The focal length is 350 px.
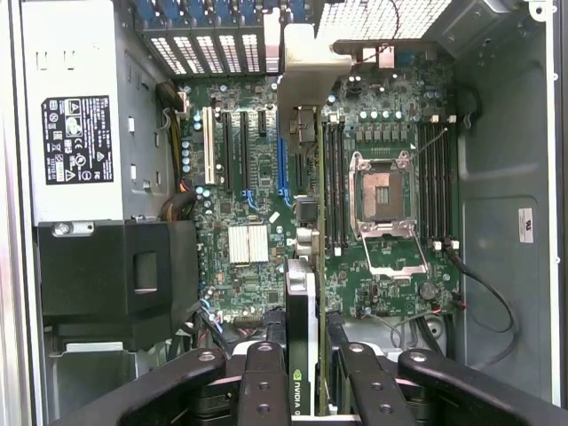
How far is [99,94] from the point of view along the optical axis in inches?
10.11

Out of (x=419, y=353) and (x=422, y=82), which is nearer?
(x=419, y=353)

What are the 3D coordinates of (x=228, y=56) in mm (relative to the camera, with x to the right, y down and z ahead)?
(-55, -161, 348)

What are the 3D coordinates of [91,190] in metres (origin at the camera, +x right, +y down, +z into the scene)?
(-0.142, -0.020, 0.258)

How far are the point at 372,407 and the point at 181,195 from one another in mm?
299

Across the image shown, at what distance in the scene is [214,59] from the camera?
35.4cm

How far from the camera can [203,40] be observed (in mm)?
312

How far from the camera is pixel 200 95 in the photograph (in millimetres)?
401

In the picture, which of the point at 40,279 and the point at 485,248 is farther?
the point at 485,248

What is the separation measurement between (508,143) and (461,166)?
81 millimetres

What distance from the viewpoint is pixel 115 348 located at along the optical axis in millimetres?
270

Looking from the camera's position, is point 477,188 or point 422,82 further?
point 422,82

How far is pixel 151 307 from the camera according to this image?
27.8cm

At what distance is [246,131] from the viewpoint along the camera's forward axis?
1.317 feet

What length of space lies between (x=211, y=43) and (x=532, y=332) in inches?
15.07

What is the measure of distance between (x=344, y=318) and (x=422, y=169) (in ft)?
0.642

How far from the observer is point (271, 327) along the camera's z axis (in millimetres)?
132

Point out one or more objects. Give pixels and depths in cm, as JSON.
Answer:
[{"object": "empty CPU socket", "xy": [383, 190], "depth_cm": 40.6}, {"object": "gpu", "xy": [302, 329], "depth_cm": 13.1}]
